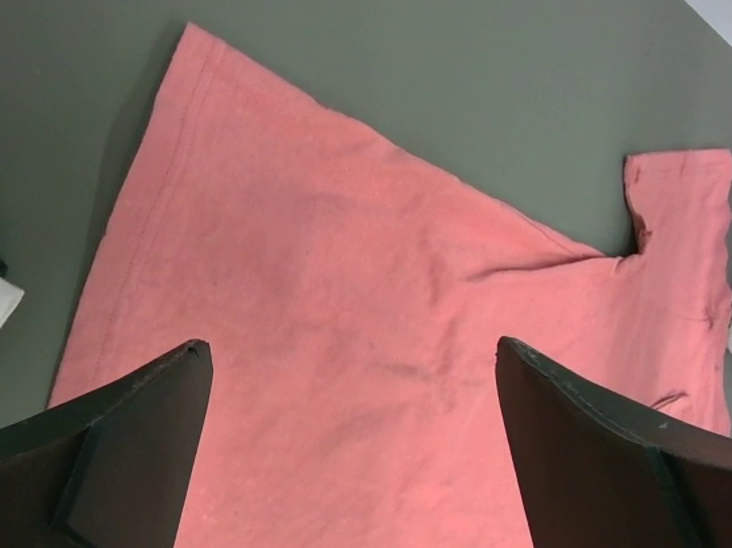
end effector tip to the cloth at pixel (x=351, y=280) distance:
5.9 inches
